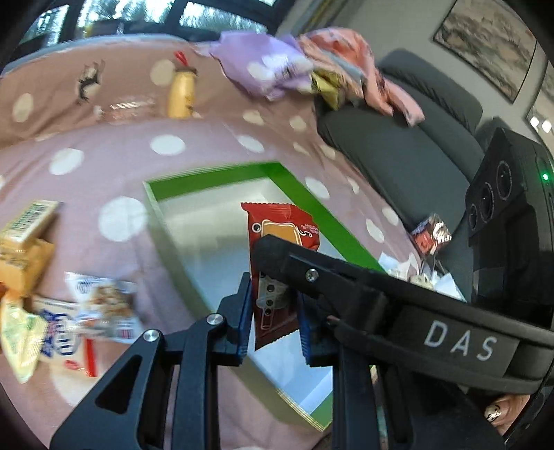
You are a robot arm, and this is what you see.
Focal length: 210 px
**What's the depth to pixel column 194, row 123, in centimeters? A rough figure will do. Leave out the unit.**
42

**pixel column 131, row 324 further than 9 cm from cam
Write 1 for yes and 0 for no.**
1

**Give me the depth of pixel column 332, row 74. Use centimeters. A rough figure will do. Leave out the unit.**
54

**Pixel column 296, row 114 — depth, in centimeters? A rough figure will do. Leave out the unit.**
69

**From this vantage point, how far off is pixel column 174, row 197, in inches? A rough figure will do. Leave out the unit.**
9

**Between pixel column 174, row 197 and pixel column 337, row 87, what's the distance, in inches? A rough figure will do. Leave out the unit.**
27

